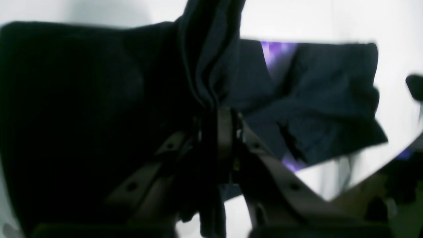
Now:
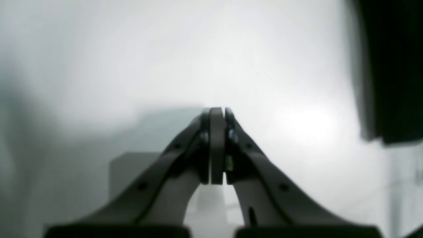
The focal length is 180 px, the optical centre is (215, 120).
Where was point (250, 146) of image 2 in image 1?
on the gripper
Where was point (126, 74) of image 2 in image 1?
out of view
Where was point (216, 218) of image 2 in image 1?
out of view
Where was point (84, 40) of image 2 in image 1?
out of view
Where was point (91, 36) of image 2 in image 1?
out of view
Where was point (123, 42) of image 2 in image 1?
out of view
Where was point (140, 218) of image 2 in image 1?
on the gripper
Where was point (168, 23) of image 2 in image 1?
out of view
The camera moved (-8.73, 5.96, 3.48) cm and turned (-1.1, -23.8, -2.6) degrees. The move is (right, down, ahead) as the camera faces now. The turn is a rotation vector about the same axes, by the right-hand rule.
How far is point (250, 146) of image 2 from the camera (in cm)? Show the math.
Same point in image 1: it moves with the camera, so can't triangulate
Depth ≈ 8.6 cm
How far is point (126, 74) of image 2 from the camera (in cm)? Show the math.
Same point in image 1: out of view, so can't triangulate
Depth ≈ 12.6 cm
